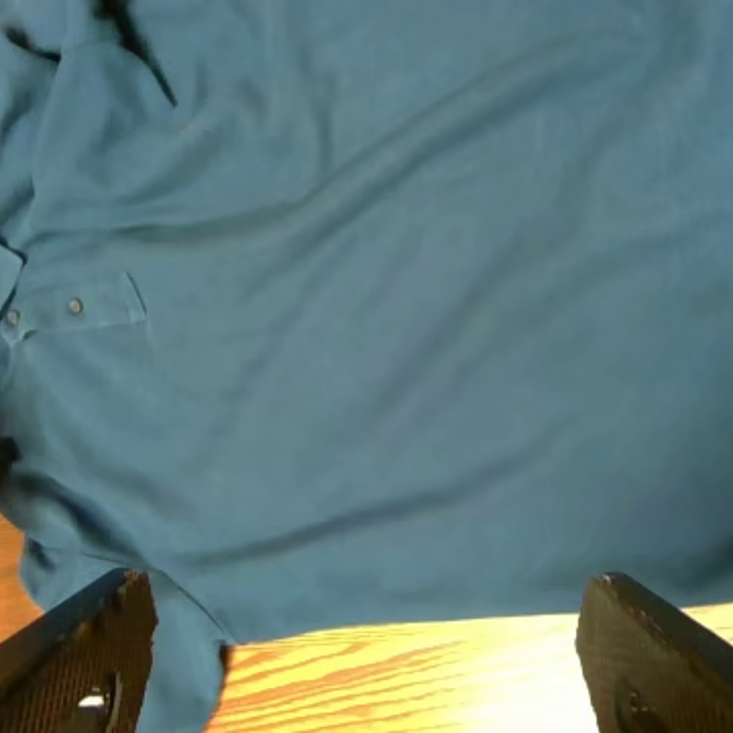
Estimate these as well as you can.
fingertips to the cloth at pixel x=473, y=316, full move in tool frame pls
0.057 m to the right, 0.054 m down, 0.264 m forward
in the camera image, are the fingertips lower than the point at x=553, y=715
no
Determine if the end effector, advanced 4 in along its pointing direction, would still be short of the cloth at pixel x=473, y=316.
yes
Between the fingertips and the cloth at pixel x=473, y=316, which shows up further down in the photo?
the fingertips
